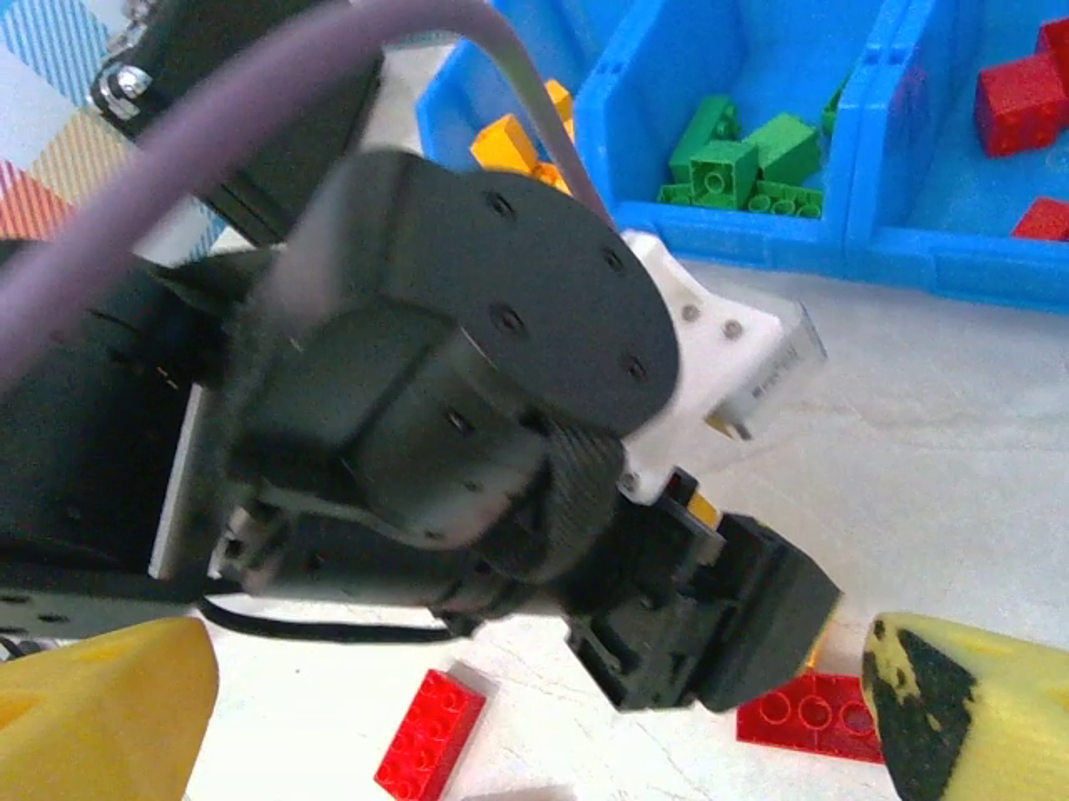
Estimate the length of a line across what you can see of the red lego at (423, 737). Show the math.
Actual span ≈ 3.5 cm
Opposite edges: (400, 726), (458, 755)
Span in pixels = √((458 - 400)² + (755 - 726)²) = 65 px
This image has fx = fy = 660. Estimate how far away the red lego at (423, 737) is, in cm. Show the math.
Distance = focal length × actual span / span in pixels = 660 × 3.5 / 65 = 35.5 cm
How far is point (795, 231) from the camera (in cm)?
34.8
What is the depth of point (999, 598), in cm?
28.3
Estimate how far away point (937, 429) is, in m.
0.326
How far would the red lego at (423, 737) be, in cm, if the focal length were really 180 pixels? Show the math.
Distance = focal length × actual span / span in pixels = 180 × 3.5 / 65 = 9.7 cm
